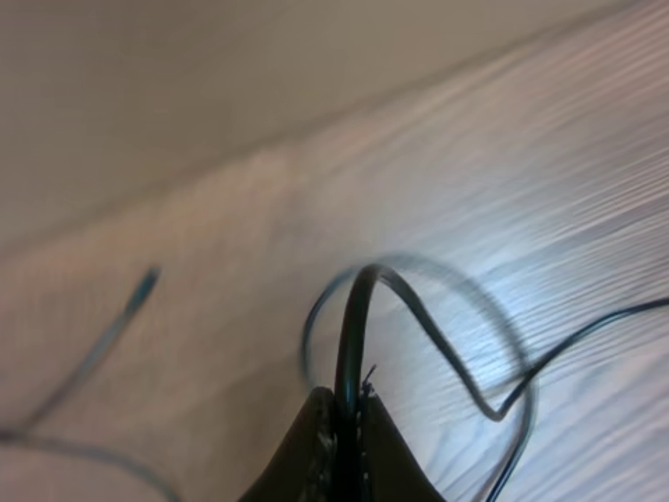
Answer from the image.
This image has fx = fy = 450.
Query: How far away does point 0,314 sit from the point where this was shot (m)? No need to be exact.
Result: 0.38m
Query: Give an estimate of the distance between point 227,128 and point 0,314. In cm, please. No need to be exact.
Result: 25cm
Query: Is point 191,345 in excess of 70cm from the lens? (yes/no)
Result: no
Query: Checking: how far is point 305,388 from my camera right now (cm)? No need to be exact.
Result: 34cm
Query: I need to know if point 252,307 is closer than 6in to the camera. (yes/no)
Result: no
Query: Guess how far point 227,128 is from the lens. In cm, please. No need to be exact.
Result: 35cm
